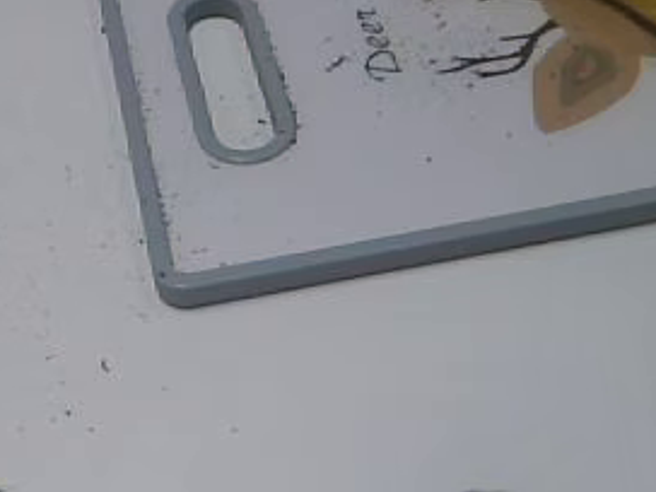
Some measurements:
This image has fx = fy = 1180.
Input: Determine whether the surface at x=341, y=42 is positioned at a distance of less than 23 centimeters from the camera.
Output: no
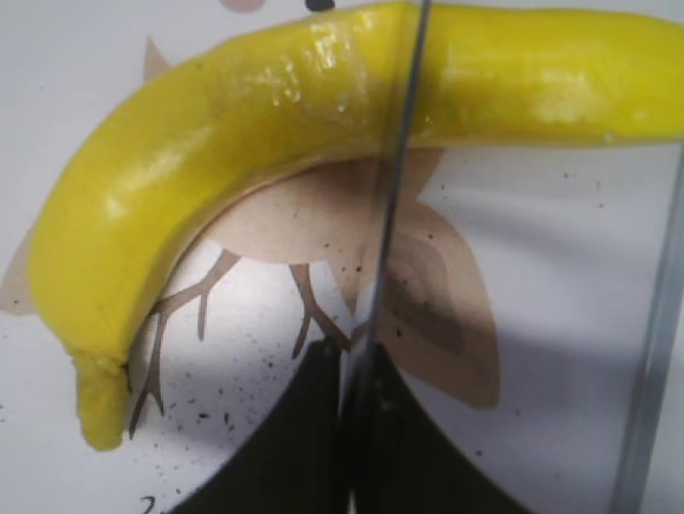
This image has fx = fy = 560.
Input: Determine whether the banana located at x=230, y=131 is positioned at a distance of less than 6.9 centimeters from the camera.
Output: no
